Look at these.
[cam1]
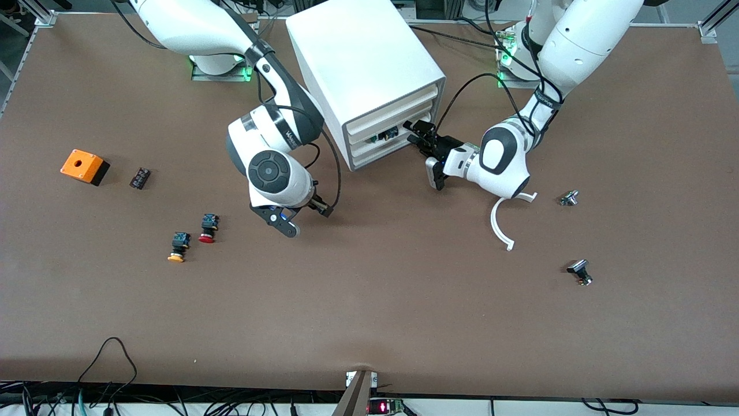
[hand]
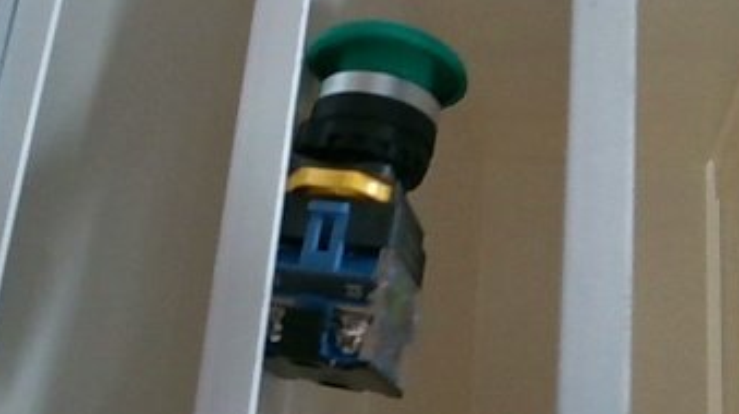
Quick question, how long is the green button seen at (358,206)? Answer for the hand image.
around 7.8 centimetres
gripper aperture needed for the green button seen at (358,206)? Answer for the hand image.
around 2.8 centimetres
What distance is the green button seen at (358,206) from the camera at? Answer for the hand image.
around 17.4 centimetres
